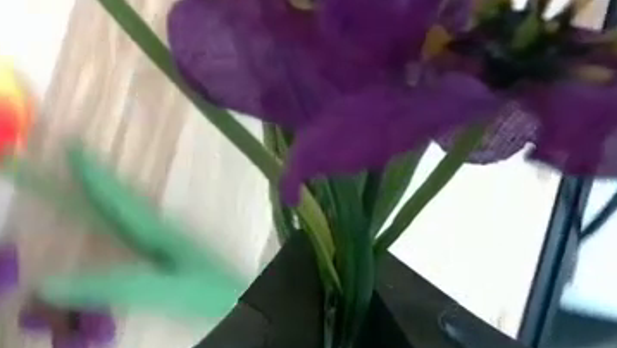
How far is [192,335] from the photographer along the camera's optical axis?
0.205 metres

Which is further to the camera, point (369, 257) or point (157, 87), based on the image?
point (157, 87)

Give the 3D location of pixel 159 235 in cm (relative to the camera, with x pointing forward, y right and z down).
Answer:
(19.6, -5.3, 2.2)

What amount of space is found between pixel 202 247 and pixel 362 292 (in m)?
0.129

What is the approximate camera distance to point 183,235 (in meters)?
0.200

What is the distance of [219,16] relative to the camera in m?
0.076

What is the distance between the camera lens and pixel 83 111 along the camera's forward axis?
0.592ft

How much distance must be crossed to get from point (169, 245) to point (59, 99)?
6.3 cm

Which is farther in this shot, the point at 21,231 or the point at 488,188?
the point at 488,188

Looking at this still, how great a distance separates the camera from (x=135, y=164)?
7.47 inches

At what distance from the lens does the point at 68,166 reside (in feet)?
0.592

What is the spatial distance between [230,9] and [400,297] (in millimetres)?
46

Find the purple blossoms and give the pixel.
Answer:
(481, 38)

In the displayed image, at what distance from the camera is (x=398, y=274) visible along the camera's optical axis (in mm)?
86

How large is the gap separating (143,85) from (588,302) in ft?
0.814

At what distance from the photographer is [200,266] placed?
0.204m

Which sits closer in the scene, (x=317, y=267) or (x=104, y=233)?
(x=317, y=267)

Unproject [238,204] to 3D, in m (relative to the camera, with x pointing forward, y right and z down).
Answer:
(0.207, -0.026, 0.011)
